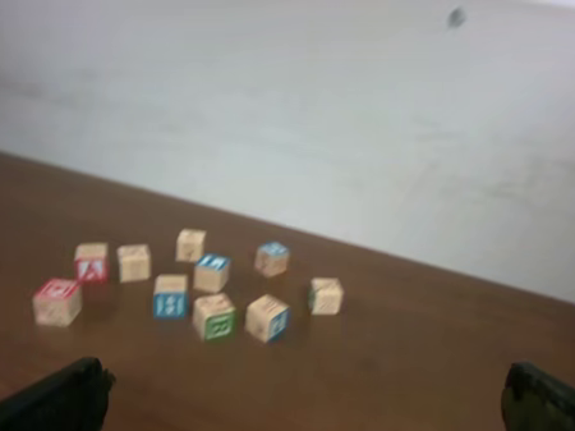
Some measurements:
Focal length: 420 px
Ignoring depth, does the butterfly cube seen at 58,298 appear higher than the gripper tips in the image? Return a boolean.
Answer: True.
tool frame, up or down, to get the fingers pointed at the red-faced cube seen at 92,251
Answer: It's down in the gripper's frame.
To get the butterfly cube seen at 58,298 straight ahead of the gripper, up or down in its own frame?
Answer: Move the gripper down.
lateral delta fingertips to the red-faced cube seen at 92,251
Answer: About 23.6 cm to the left.
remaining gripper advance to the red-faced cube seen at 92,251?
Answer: 33.4 cm along the approach axis.
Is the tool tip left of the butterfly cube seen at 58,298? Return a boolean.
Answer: False
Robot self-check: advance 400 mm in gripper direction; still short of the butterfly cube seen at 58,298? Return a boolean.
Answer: False
